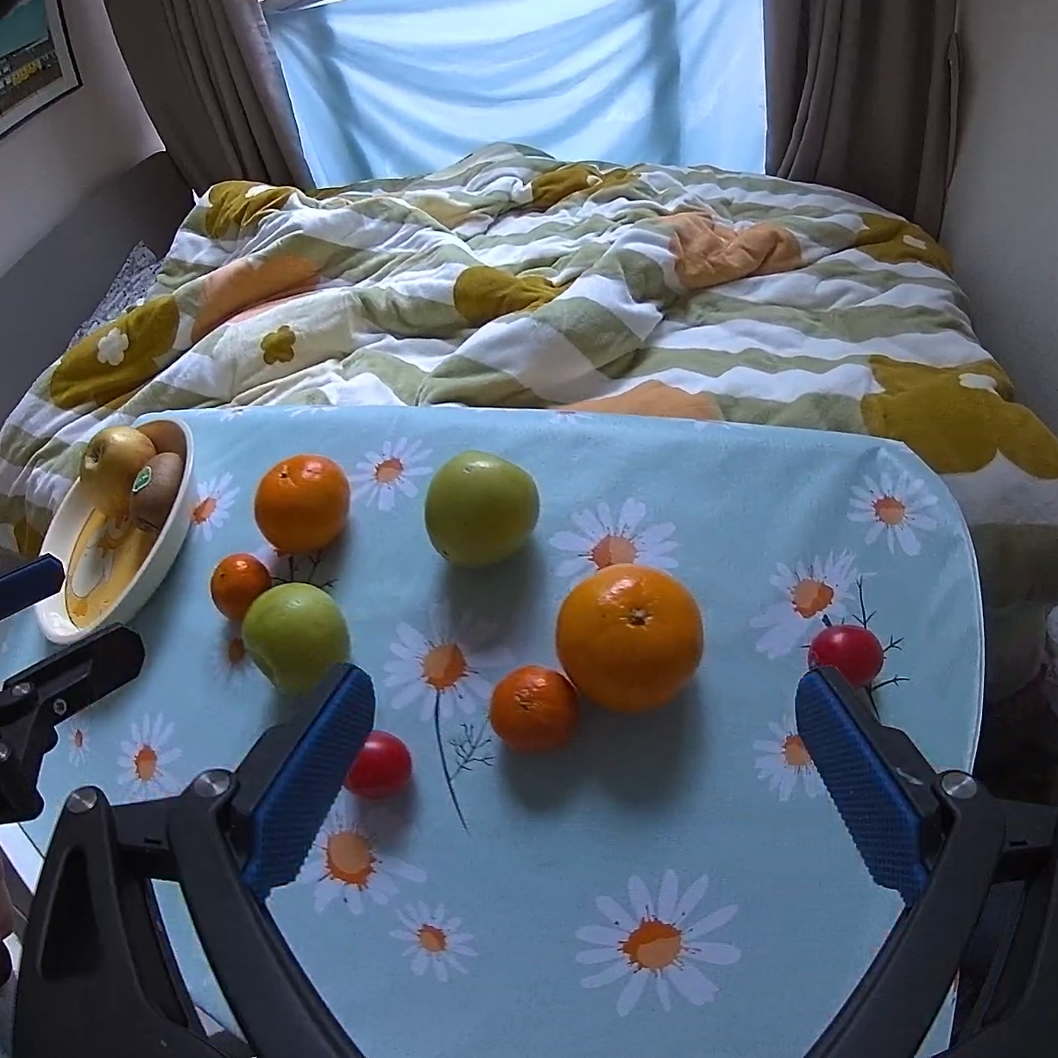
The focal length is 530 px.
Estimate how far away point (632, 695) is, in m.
0.19
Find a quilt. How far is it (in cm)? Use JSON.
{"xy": [580, 306], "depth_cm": 57.1}
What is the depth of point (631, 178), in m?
0.88
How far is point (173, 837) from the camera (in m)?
0.05
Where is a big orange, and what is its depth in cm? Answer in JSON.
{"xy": [628, 636], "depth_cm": 18.6}
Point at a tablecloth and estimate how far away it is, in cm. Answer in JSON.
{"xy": [664, 798], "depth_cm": 19.3}
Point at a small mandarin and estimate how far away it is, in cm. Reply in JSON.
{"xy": [532, 708], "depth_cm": 19.2}
